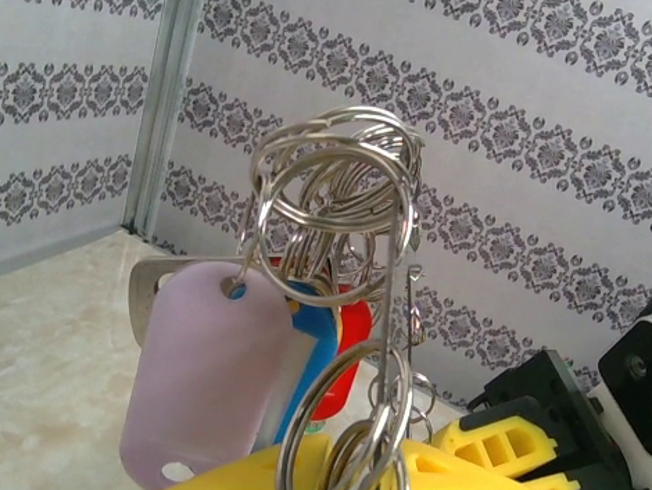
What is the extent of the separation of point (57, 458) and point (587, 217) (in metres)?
0.622

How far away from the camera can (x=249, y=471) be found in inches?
3.03

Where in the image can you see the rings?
(333, 164)

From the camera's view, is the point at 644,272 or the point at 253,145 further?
the point at 253,145

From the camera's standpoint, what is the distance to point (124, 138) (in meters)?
0.818

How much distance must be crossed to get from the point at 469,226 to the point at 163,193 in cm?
49.0

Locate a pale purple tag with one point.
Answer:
[208,372]

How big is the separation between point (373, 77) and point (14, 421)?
1.814 ft

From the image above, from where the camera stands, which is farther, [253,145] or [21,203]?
[253,145]

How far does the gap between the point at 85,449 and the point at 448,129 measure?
536 mm

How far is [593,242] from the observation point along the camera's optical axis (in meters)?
0.661

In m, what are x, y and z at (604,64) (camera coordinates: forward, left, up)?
(0.607, -0.315, 0.204)

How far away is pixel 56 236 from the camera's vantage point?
76.6 cm

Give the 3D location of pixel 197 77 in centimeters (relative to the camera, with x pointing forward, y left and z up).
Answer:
(81.5, 18.7, 24.5)

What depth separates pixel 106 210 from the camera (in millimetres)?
850

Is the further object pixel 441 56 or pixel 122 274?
pixel 122 274

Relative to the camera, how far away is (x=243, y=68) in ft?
2.569

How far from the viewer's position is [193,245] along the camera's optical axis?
0.898 meters

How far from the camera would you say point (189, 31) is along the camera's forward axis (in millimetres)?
790
